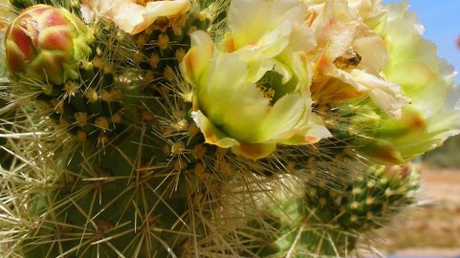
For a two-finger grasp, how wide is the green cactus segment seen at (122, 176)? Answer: That'd be about 1.7 inches.
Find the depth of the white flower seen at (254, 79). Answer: The camera is 10.4 inches from the white flower seen at (254, 79).
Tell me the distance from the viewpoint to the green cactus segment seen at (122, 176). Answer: Its depth is about 11.5 inches.
